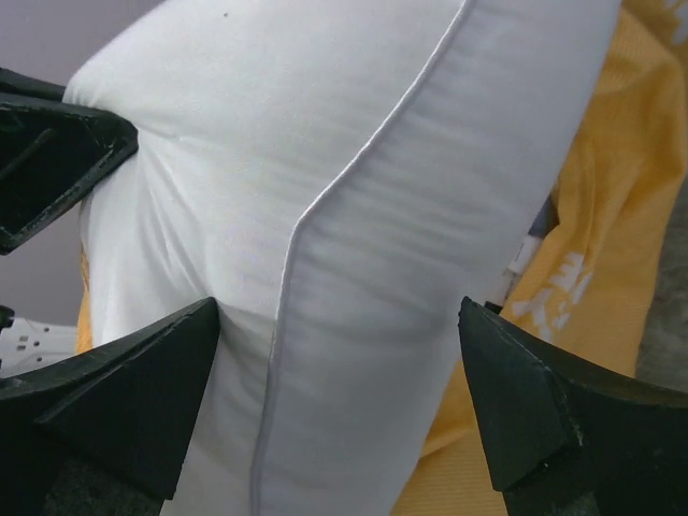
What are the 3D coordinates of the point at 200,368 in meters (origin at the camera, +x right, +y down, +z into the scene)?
(-0.047, 0.035, 0.130)

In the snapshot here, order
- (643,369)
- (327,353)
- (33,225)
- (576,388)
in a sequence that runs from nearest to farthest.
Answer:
(576,388) → (327,353) → (33,225) → (643,369)

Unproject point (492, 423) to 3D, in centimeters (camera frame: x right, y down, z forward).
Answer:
(3.8, 4.5, 11.3)

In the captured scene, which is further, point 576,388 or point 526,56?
point 526,56

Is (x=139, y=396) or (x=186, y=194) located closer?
(x=139, y=396)

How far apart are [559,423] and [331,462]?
3.81 inches

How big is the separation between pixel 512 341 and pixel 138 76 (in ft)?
0.530

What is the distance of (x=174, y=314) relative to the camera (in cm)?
12.4

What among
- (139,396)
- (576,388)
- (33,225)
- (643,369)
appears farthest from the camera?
(643,369)

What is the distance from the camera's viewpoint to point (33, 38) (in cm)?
60.7

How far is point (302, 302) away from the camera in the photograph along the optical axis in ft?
0.444

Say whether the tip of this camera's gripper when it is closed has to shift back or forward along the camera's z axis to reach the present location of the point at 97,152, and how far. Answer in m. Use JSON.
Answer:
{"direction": "forward", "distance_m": 0.025}

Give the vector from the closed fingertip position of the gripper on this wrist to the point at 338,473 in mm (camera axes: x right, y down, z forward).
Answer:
(0, 60, 3)

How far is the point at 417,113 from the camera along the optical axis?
0.139 m

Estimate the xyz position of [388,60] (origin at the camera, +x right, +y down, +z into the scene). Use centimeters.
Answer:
(1.2, -6.5, 13.9)

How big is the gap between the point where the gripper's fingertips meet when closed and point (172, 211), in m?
0.070

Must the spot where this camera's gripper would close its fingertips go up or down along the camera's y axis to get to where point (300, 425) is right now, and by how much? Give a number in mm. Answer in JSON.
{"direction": "down", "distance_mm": 38}

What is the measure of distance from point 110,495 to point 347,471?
3.52 inches

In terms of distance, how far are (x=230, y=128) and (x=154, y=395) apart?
0.299ft

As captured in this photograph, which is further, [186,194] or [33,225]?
[33,225]

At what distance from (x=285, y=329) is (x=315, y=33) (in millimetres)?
101

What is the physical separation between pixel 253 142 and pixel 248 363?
0.075 meters

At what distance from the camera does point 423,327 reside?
0.150 m

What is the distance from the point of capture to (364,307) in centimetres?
13.9

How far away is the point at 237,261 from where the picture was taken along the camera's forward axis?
14.1 cm

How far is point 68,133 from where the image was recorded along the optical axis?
0.171m

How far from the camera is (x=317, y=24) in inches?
5.70
